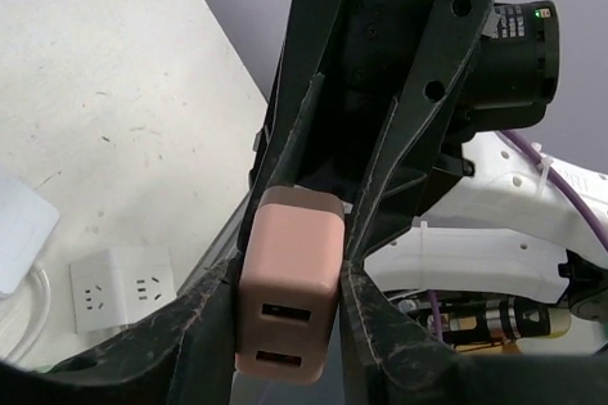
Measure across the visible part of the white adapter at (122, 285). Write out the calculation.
Real size ≈ 7.7 cm
Opposite edges: (73, 294), (172, 277)
Apparent size = √((172 - 73)² + (294 - 277)²) = 100 px
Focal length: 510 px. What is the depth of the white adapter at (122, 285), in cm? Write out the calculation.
Depth = focal length × real size / apparent size = 510 × 7.7 / 100 = 39.3 cm
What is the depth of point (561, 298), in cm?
46.3
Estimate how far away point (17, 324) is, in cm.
36.3
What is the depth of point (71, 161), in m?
0.43
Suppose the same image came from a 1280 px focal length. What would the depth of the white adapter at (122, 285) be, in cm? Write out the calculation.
Depth = focal length × real size / apparent size = 1280 × 7.7 / 100 = 98.6 cm
